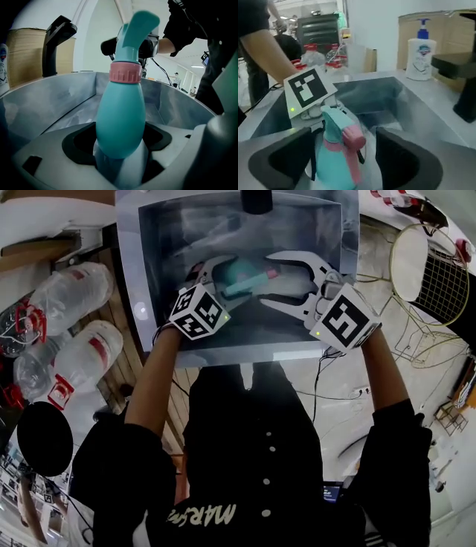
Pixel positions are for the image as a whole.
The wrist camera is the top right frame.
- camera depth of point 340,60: 87.1 centimetres
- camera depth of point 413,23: 38.1 centimetres
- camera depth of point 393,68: 66.5 centimetres
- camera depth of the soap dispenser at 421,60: 27.6 centimetres
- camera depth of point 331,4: 395.9 centimetres
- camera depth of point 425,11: 30.5 centimetres
